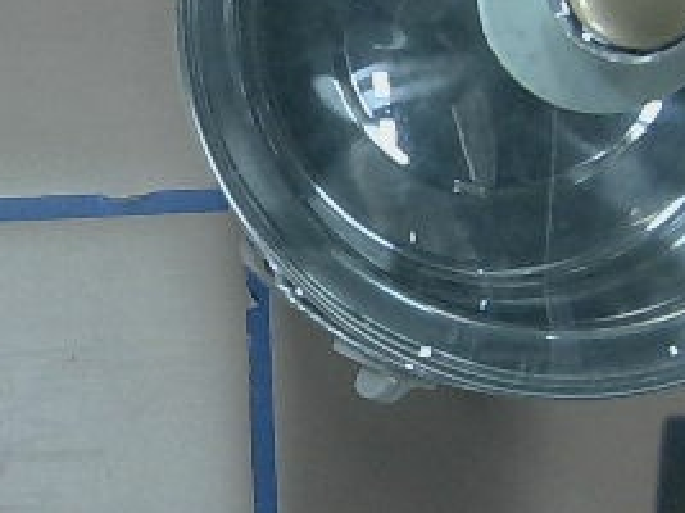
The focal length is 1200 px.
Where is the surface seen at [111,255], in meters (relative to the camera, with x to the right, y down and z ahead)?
(-0.096, 0.000, 0.492)

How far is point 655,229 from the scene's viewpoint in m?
0.43

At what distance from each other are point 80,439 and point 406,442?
13.6cm

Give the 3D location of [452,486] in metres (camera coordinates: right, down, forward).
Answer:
(0.045, 0.096, 0.518)

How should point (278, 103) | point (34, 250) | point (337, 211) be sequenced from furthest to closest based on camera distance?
point (34, 250) > point (337, 211) > point (278, 103)

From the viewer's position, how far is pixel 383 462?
1.686 feet

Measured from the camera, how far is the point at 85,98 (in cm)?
48.3

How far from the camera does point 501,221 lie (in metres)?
0.45

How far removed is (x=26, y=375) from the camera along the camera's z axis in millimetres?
496

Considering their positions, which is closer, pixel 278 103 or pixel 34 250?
pixel 278 103

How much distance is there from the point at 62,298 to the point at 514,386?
0.685ft

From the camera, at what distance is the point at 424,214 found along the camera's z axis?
1.482ft

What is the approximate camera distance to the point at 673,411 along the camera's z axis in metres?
0.52

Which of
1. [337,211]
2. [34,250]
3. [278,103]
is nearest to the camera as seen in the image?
[278,103]

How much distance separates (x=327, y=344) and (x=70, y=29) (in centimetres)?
16.8

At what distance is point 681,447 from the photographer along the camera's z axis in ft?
0.48

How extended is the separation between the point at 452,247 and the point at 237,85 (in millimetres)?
122

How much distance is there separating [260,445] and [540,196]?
0.16 m

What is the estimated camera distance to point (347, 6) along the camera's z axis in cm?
43.3

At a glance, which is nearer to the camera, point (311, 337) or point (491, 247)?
point (491, 247)

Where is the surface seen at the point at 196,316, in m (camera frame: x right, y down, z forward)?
(-0.061, 0.025, 0.499)
